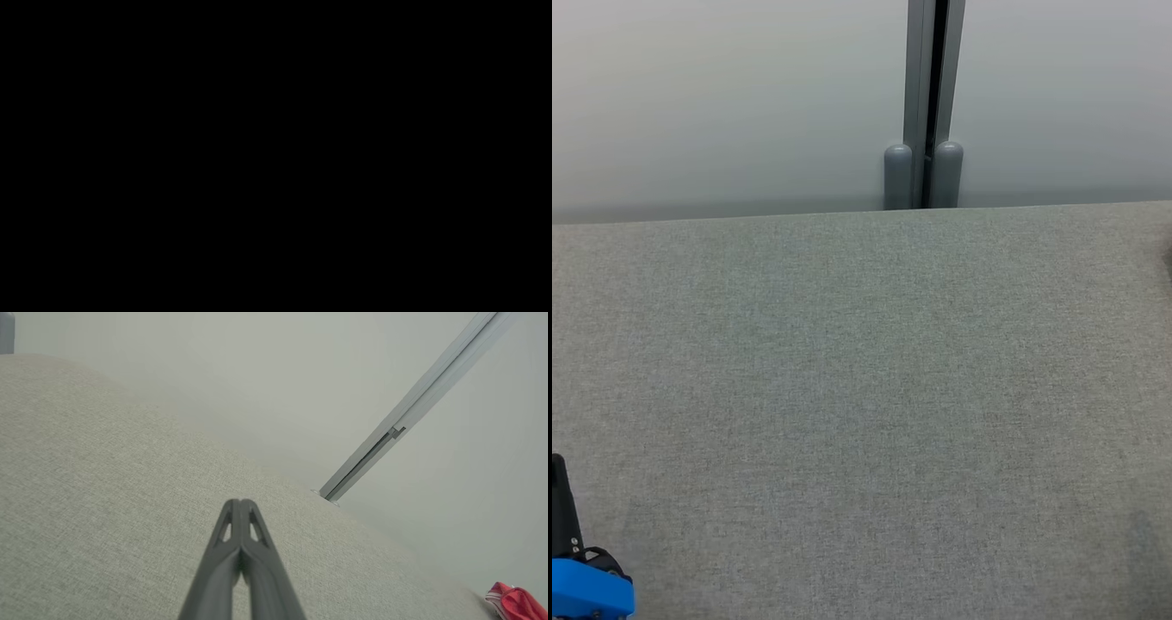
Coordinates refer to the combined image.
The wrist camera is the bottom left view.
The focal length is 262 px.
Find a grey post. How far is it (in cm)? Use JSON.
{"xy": [419, 395], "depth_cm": 61.3}
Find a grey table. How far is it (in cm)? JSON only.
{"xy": [38, 519], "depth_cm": 18.4}
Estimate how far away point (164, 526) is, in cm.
23.2
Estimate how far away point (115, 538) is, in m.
0.201
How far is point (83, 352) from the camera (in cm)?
70.4
